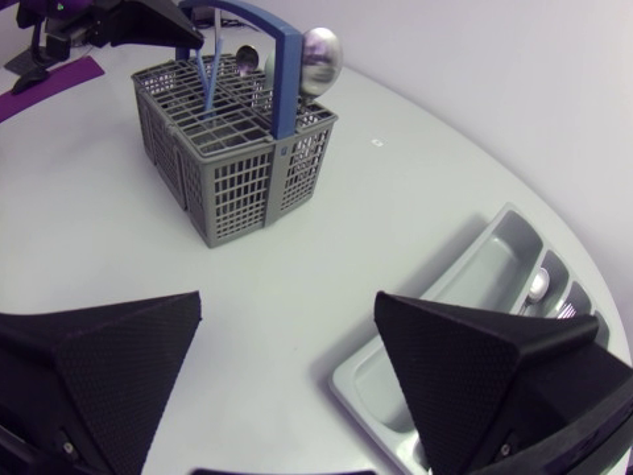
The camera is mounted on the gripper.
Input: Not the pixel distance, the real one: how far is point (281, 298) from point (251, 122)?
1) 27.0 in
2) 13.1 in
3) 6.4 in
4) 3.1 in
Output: 3
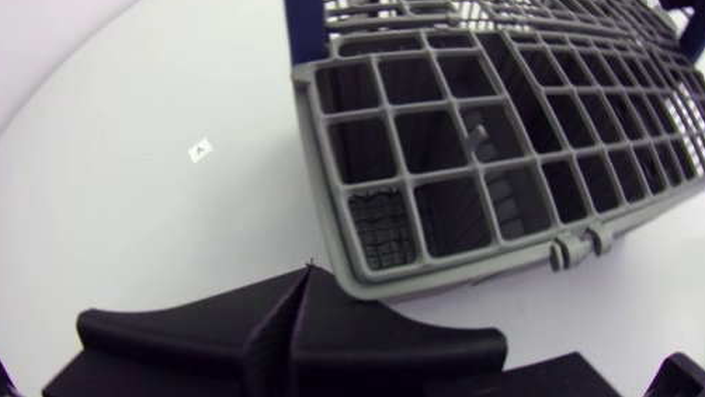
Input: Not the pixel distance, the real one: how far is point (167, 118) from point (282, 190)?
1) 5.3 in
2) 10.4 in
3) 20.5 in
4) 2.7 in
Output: 1
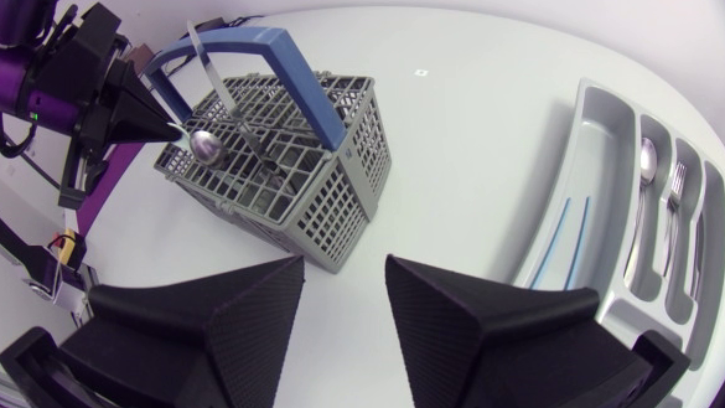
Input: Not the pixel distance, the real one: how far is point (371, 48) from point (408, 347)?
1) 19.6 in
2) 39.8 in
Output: 1
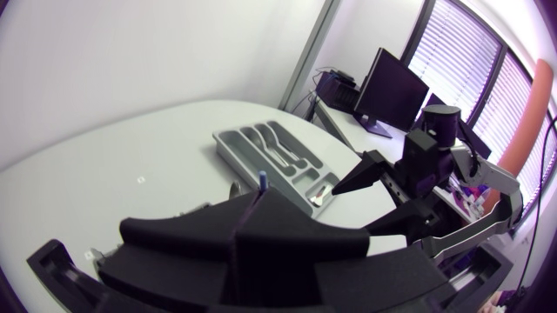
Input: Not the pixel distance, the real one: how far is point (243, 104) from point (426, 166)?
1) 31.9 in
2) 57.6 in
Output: 1
